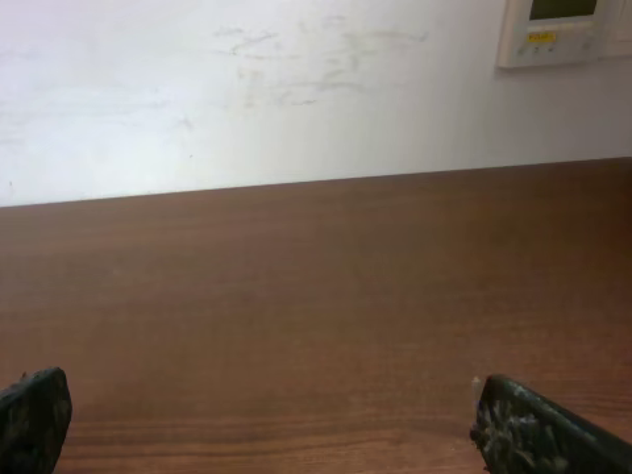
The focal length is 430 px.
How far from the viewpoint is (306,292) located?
0.40 meters

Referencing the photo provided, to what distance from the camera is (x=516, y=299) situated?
0.39m

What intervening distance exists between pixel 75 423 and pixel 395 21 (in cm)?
54.0

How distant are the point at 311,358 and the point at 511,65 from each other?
0.47 m

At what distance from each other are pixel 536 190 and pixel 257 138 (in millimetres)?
375

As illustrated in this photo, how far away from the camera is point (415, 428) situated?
277 mm

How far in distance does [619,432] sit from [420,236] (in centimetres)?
25.0

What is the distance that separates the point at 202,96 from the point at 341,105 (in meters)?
0.19

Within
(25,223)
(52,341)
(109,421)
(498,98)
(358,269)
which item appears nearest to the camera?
(109,421)

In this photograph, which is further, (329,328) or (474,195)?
(474,195)

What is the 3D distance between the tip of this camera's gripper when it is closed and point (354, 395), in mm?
221

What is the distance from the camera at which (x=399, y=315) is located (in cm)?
37.0

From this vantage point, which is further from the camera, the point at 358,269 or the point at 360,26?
the point at 360,26

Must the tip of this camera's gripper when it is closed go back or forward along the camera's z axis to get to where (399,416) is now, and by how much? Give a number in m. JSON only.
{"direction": "forward", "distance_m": 0.191}

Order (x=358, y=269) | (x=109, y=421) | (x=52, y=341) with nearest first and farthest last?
(x=109, y=421) → (x=52, y=341) → (x=358, y=269)

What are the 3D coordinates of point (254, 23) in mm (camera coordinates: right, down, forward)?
(-76, -262, 516)

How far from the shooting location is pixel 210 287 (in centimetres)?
41.0

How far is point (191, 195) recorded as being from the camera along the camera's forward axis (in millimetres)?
600

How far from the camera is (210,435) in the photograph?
272mm

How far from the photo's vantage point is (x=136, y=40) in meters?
0.51

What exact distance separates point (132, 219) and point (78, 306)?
0.583ft

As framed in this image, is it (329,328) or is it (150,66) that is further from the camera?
(150,66)

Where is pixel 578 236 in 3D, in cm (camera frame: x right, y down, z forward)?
(27.6, -0.1, 47.6)

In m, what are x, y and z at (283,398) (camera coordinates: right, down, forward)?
(-0.023, 0.113, 0.297)

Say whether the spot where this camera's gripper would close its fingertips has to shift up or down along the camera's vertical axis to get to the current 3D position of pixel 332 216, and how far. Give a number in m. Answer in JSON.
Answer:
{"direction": "up", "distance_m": 0.060}

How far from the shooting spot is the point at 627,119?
0.64 meters

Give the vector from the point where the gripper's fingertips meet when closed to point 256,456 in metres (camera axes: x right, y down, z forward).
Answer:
(-0.028, 0.100, 0.165)
